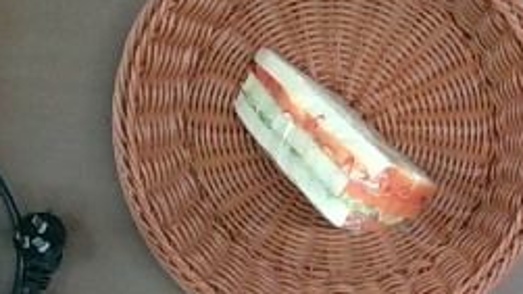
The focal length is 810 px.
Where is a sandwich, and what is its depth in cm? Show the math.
Position in the image: (330, 138)
Edges: (292, 185), (354, 114)
Apparent size = √((354 - 292)² + (185 - 114)²) = 94 px
Real size ≈ 5.7 cm
Depth = focal length · real size / apparent size = 810 · 5.7 / 94 = 49.1 cm
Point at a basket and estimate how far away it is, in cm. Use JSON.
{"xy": [453, 19], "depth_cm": 55.3}
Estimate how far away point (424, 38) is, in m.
0.555
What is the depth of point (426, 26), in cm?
55.4
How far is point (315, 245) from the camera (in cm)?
58.6
